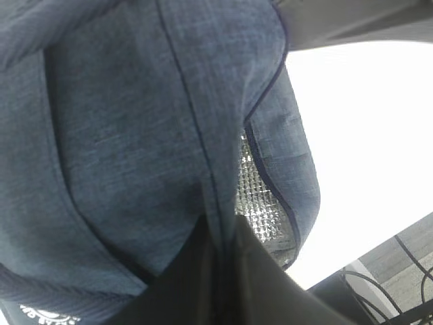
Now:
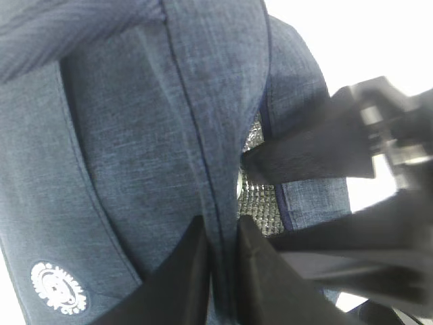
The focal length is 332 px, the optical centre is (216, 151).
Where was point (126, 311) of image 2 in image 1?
on the gripper
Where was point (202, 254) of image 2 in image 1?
on the gripper
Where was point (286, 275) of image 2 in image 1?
on the gripper
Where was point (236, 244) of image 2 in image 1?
on the gripper
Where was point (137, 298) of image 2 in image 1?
on the gripper
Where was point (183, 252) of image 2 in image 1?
on the gripper
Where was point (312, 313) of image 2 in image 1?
on the gripper
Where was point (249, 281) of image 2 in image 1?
on the gripper
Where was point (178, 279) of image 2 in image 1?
on the gripper
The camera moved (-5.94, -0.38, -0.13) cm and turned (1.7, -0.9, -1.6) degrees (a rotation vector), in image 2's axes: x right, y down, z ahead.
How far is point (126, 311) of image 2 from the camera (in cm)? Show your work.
In image 1: it moves with the camera, so can't triangulate
Estimated depth ≈ 6.5 cm
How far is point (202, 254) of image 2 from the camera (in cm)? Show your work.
In image 1: it moves with the camera, so can't triangulate
Estimated depth ≈ 9.3 cm
